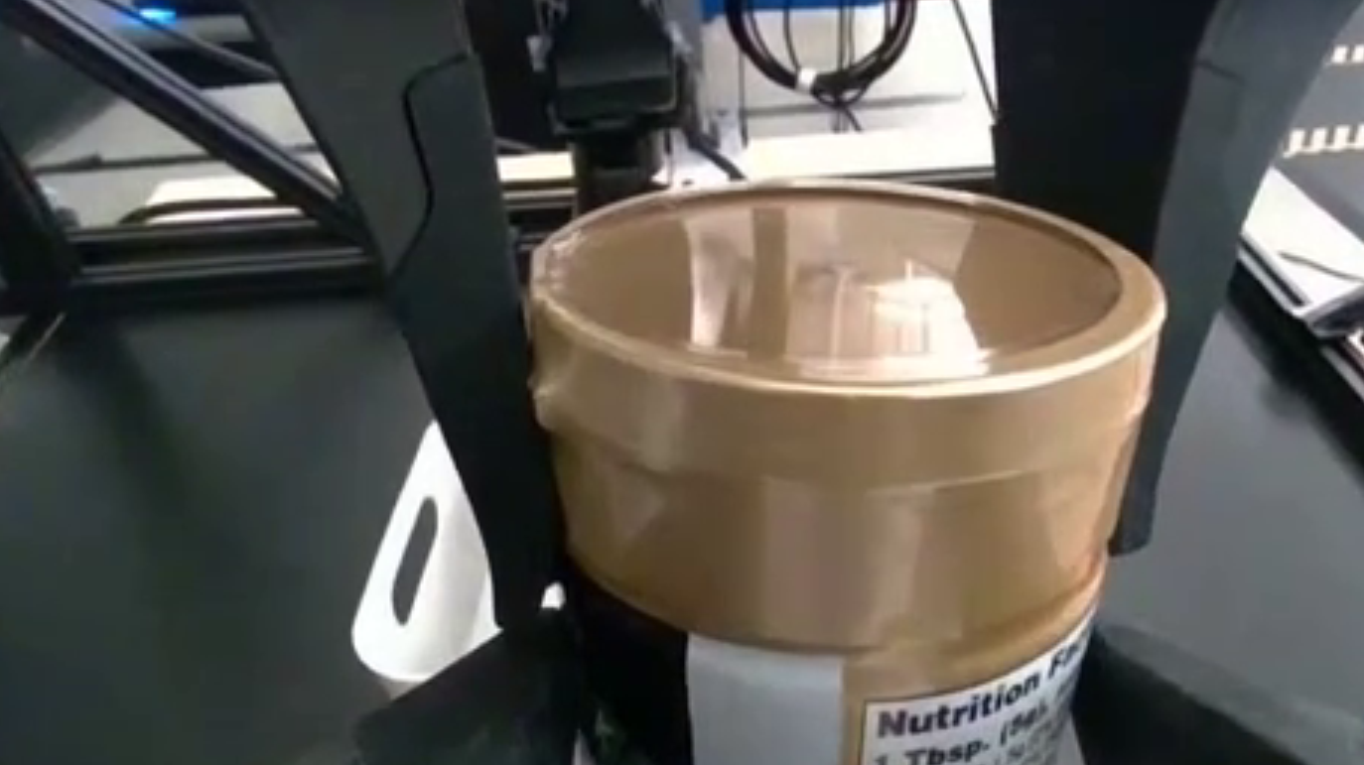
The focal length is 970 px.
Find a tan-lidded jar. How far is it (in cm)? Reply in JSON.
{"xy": [760, 439], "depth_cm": 7.1}
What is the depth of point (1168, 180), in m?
0.097
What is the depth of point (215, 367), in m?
0.559
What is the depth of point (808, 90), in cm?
143.3
